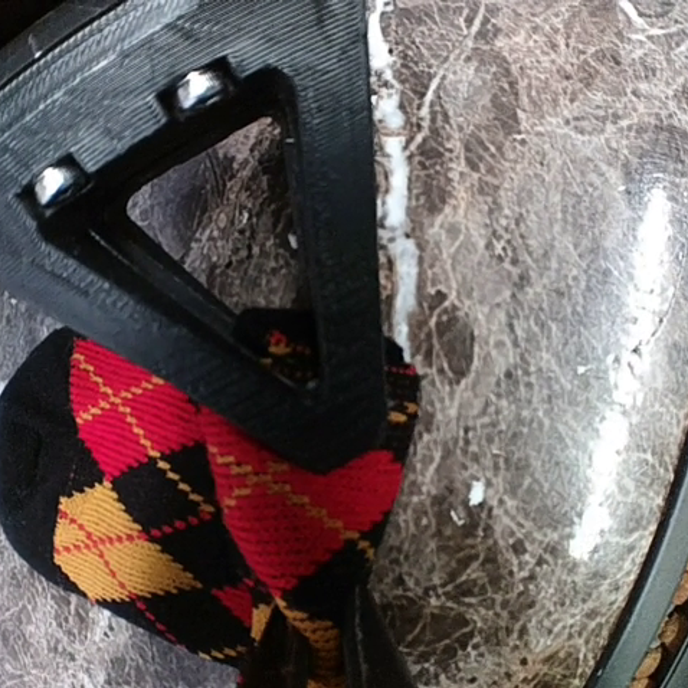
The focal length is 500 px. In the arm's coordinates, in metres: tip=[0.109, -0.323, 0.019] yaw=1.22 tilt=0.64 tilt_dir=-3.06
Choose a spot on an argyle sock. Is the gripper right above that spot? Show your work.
Argyle sock: at (141, 490)
Going straight down, the gripper lands at: (343, 584)
Gap right in the picture ~ -0.046 m
Gap up in the picture ~ 0.021 m
Picture right, in the arm's axes = (cos(yaw), sin(yaw)) = (cos(1.22), sin(1.22)) = (0.344, 0.939)
Picture up, in the arm's axes = (-sin(yaw), cos(yaw)) = (-0.939, 0.344)
Move = gap right * picture right + gap up * picture up = -0.046 * (0.344, 0.939) + 0.021 * (-0.939, 0.344) = (-0.036, -0.036) m
New position = tip + move = (0.109, -0.323) + (-0.036, -0.036) = (0.073, -0.359) m
Distance to move = sqrt((-0.036)**2 + (-0.036)**2) = 0.051 m
Lined up (within 0.02 m)? 0.051 >= 0.02, so no
